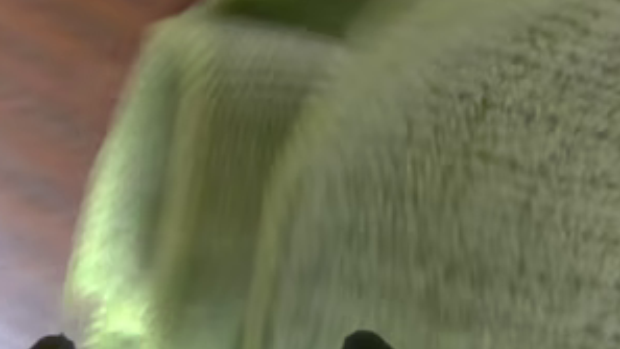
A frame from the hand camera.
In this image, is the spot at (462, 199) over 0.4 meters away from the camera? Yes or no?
No.
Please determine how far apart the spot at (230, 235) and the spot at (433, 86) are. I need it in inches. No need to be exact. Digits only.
2
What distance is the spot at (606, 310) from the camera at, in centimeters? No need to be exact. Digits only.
17
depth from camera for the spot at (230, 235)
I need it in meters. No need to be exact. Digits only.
0.15
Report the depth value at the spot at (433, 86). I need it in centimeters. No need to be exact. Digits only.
15
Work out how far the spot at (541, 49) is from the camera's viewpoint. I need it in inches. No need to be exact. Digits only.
6
